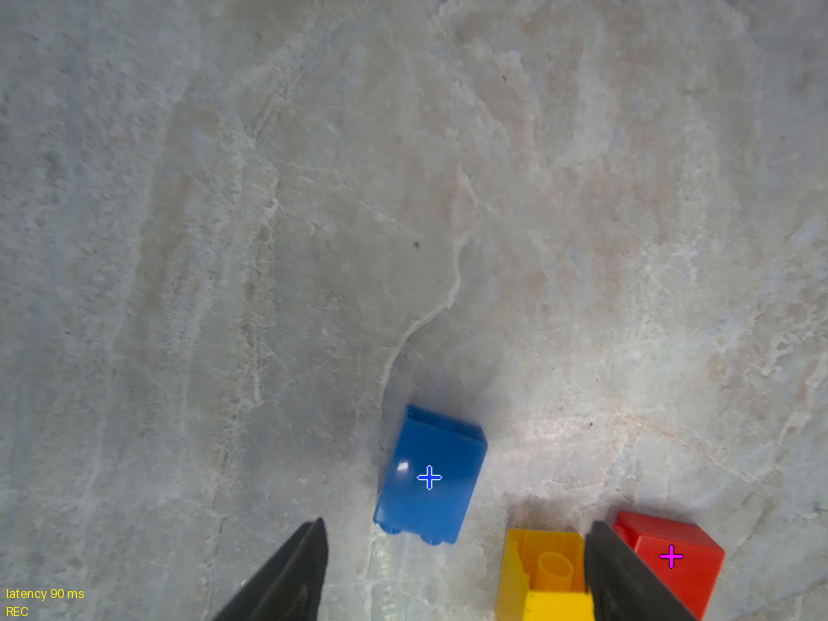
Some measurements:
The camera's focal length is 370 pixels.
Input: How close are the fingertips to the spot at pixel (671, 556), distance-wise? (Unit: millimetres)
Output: roughly 105mm
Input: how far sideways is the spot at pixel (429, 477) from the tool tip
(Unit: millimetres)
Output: Something like 8mm left.
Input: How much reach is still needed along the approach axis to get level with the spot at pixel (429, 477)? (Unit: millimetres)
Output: About 34mm along the axis.
